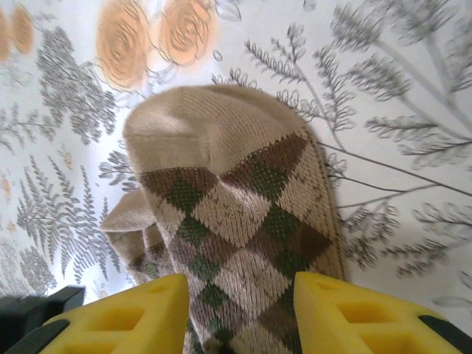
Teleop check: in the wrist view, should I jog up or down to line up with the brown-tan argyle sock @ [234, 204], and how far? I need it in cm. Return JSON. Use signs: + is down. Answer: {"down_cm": -1.6}
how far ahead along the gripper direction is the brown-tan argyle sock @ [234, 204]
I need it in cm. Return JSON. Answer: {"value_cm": 2.5}
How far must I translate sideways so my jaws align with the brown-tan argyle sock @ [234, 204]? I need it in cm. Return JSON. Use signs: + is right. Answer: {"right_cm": -0.2}
